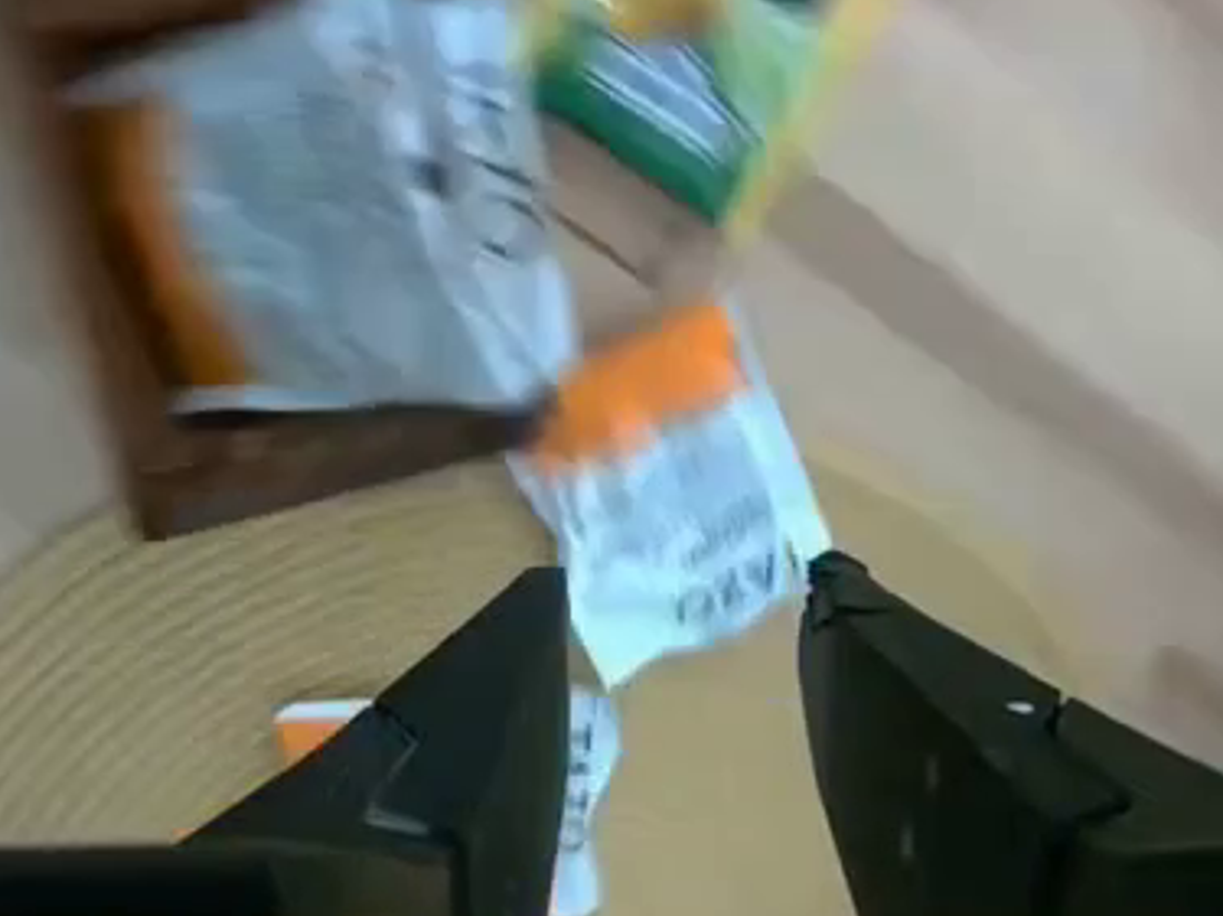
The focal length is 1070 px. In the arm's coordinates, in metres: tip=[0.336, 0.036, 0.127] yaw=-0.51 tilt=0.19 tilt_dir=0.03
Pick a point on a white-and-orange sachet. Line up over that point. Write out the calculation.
White-and-orange sachet: at (324, 187)
Spot straight below the gripper: (557, 377)
Offset right in the image ≈ -0.043 m
Offset up in the image ≈ 0.042 m
Image right, in the arm's axes = (cos(yaw), sin(yaw)) = (cos(-0.51), sin(-0.51)) = (0.873, -0.488)
Image up, in the arm's axes = (-sin(yaw), cos(yaw)) = (0.488, 0.873)
Move = offset right × image right + offset up × image up = -0.043 × (0.873, -0.488) + 0.042 × (0.488, 0.873) = (-0.017, 0.058) m
Goal = tip + move = (0.336, 0.036) + (-0.017, 0.058) = (0.319, 0.094) m
Length of the move = √((-0.017)² + 0.058²) = 0.060 m
Lined up to begin with (within 0.02 m)? 0.060 ≥ 0.02, so no
